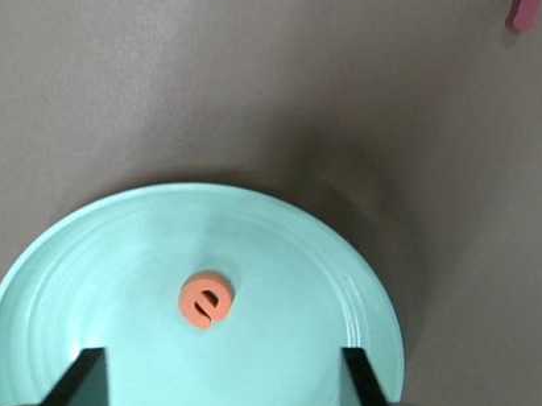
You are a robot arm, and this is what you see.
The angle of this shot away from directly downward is 17 degrees.
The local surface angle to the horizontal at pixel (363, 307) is 39 degrees.
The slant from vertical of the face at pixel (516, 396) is 90 degrees.
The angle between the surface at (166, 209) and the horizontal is 39 degrees.
